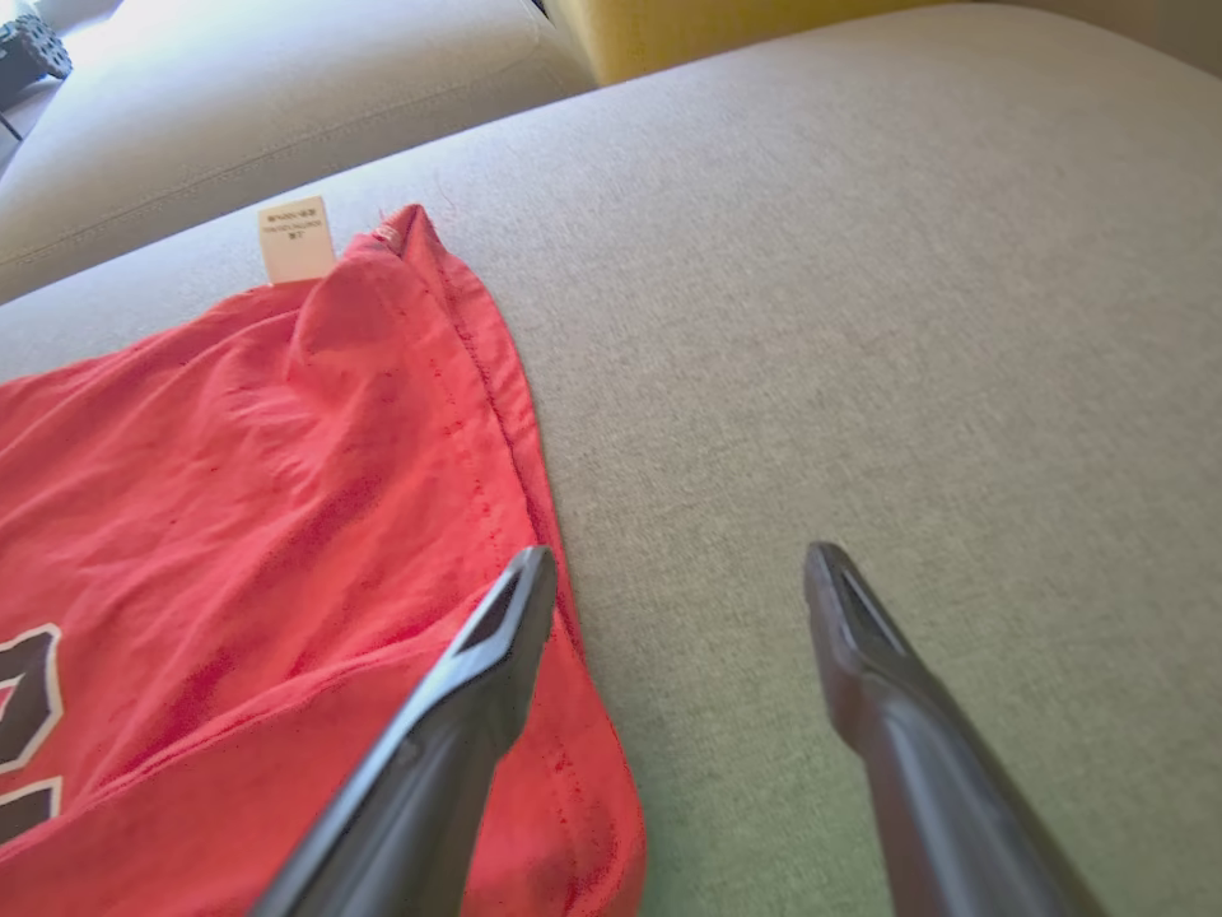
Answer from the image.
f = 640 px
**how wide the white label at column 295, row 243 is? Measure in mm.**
26

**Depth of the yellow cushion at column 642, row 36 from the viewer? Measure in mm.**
469

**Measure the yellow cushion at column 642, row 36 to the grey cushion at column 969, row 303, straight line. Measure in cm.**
39.5

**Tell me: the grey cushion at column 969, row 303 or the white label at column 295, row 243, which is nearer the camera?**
grey cushion

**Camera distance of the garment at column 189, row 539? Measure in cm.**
18.0

